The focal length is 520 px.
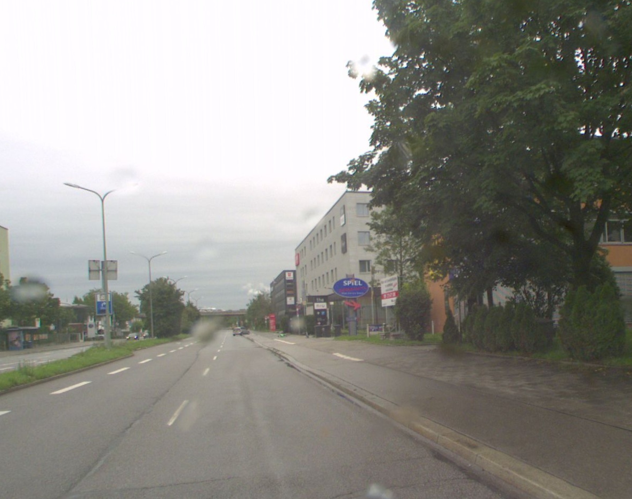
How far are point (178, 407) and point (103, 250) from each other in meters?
26.1

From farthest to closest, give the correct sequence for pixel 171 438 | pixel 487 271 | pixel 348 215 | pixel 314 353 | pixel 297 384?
pixel 348 215, pixel 314 353, pixel 487 271, pixel 297 384, pixel 171 438

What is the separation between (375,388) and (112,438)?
5.20m

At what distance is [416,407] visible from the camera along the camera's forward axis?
784 centimetres

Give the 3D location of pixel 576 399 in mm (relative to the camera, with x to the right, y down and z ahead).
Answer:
(3970, 2217, 7198)

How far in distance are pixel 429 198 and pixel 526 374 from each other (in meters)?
4.83

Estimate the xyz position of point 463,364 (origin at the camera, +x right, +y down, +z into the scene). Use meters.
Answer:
(4.07, 3.08, 13.49)

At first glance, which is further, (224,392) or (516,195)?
(516,195)

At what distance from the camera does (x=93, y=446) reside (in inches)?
281

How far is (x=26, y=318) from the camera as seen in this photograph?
7972 cm

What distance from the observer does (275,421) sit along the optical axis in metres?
8.09

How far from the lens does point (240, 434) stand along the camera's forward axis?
291 inches

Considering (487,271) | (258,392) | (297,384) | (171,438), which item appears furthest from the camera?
(487,271)

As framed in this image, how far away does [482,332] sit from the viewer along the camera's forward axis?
15.1 m

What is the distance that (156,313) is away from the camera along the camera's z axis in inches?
2738

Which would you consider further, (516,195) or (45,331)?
(45,331)

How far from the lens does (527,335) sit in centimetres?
1266

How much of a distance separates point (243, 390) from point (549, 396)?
24.0 feet

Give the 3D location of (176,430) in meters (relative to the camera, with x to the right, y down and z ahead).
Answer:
(-2.07, 2.72, 7.93)

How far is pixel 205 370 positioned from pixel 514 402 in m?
13.7

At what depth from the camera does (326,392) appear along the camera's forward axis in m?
11.3

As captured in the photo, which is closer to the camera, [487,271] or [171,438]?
[171,438]

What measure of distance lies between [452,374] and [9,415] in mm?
9112
